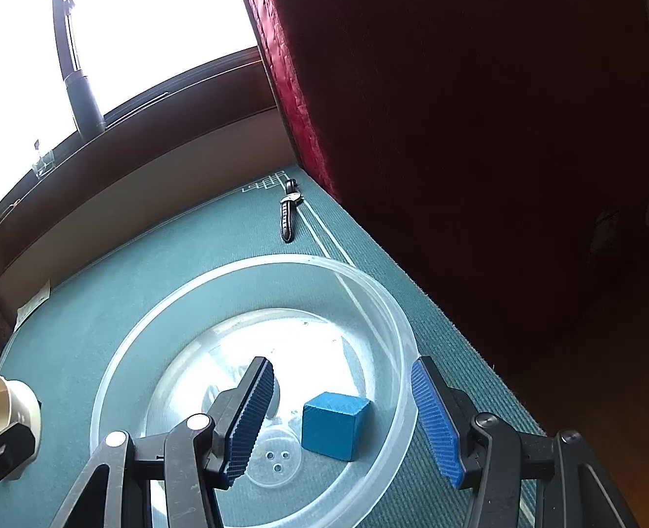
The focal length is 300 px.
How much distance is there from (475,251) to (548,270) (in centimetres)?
32.4

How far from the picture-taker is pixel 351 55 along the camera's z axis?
1.067 feet

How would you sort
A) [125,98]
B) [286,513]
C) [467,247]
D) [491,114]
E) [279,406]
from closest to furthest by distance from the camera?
[286,513] → [279,406] → [491,114] → [467,247] → [125,98]

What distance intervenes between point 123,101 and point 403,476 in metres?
0.883

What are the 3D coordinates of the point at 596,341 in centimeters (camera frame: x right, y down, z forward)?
(86.6, 23.3, 64.6)

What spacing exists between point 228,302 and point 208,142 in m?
0.446

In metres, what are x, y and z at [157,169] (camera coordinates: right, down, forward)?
(-0.354, -0.203, 0.549)

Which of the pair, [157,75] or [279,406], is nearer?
[279,406]

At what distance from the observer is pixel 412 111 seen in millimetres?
378

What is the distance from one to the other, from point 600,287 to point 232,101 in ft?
4.421

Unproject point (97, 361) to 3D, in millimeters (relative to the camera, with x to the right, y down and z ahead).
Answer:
(-258, 103, 256)

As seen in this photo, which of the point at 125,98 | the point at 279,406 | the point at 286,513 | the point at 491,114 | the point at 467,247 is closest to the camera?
the point at 286,513

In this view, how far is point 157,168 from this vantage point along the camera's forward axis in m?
0.547

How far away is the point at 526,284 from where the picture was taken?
0.622 m

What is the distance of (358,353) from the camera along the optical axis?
192 millimetres

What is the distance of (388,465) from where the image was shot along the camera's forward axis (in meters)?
0.100

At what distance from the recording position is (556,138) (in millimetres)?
468

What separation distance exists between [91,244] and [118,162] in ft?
0.670

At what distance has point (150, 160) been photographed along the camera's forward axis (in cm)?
53.6

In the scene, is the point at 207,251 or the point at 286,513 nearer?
the point at 286,513

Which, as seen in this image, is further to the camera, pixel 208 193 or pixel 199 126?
pixel 208 193

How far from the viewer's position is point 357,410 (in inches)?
5.61

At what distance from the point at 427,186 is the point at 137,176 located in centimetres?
57.4
